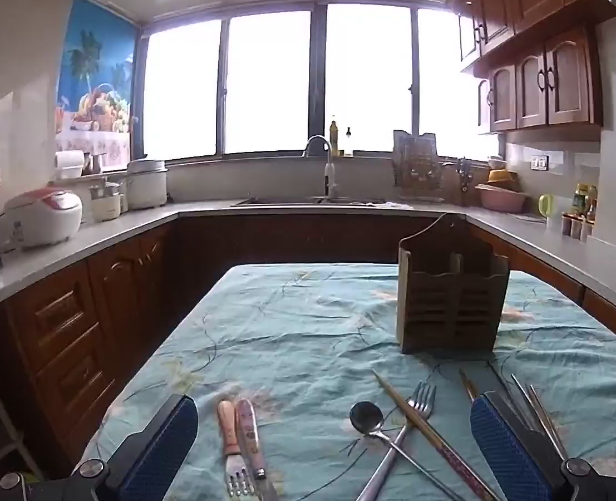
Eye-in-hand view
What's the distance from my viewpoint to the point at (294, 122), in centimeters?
Approx. 211.5 centimeters.
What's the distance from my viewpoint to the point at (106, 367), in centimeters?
Approx. 102.2 centimeters.
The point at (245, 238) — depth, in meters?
Approx. 1.689 meters.
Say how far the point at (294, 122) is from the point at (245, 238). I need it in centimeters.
Approx. 88.7 centimeters.
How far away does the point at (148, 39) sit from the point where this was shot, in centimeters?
Approx. 197.6 centimeters.
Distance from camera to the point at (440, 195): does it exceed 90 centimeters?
Yes.
